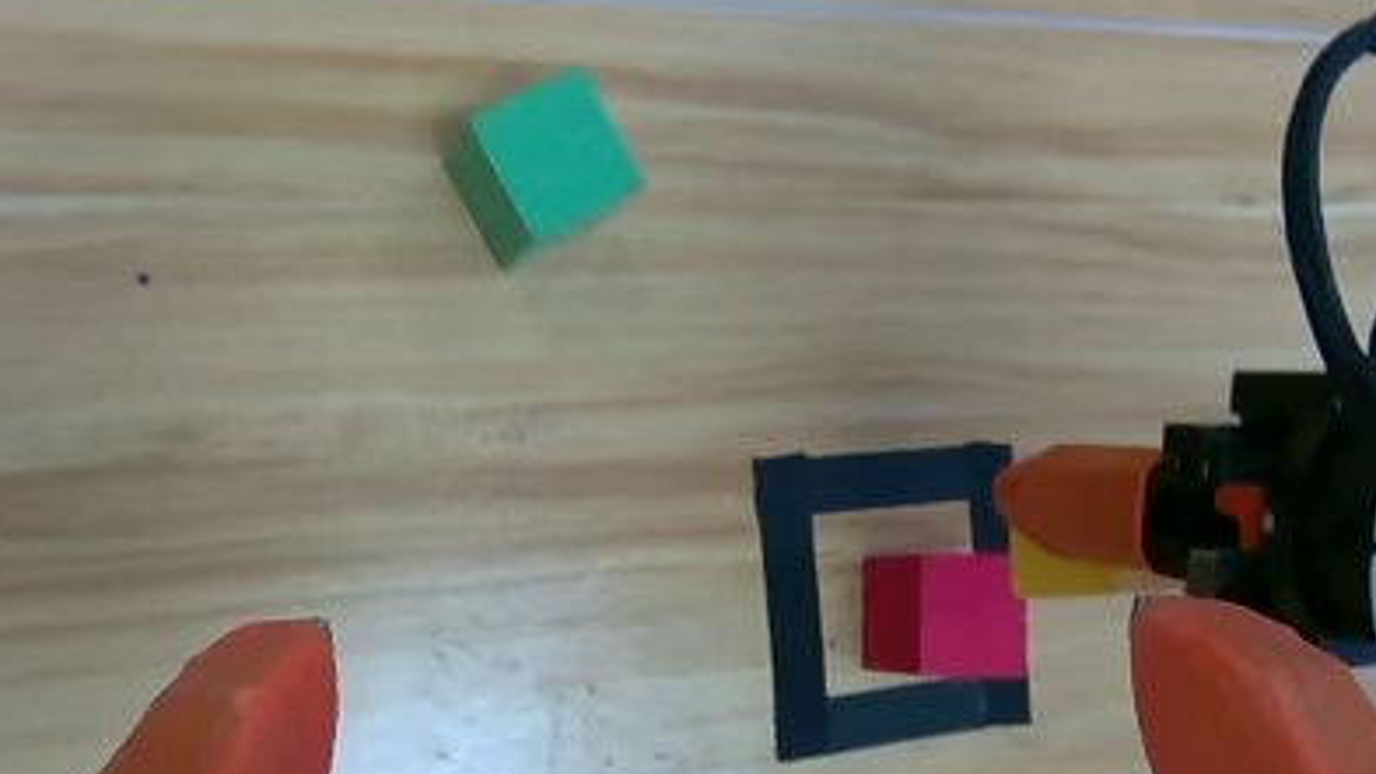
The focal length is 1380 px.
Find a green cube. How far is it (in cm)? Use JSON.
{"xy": [544, 159], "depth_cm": 40.0}
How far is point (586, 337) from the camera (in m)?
0.447
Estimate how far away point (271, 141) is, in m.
0.414
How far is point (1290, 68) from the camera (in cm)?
54.2
